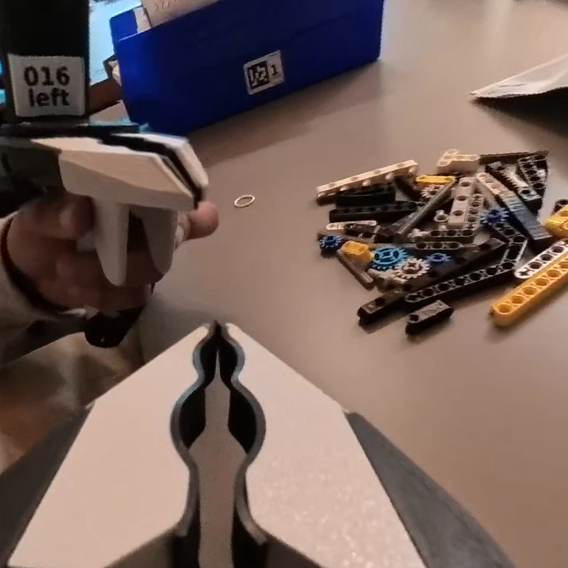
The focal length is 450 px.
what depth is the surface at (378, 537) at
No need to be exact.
7 centimetres
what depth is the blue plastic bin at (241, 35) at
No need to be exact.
50 centimetres
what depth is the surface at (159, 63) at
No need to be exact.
48 centimetres
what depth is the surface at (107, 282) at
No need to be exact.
24 centimetres
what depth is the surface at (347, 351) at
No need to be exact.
23 centimetres
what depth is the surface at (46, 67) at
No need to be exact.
25 centimetres
